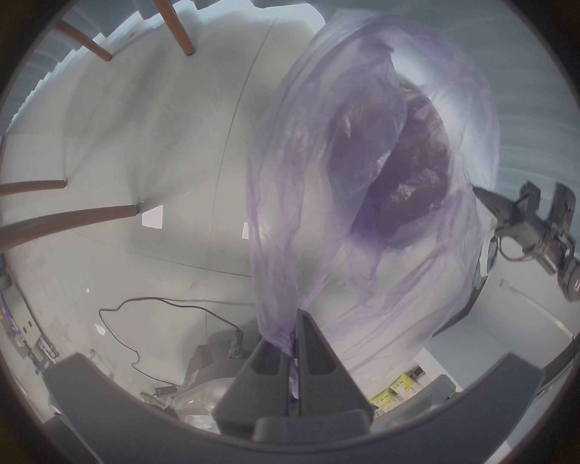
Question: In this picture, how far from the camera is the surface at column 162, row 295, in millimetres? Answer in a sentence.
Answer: The z-distance from the camera to the surface at column 162, row 295 is 366 mm.

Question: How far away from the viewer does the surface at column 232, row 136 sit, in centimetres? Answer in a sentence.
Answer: Looking through the camera, the surface at column 232, row 136 is about 29.8 cm away.

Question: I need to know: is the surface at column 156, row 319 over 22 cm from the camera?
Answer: Yes

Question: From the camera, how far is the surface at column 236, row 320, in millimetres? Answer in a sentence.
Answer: In this image, the depth of the surface at column 236, row 320 is roughly 427 mm.

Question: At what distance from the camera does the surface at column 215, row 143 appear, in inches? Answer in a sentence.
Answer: The camera is separated from the surface at column 215, row 143 by 11.6 in.

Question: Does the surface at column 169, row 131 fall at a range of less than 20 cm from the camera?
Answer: No

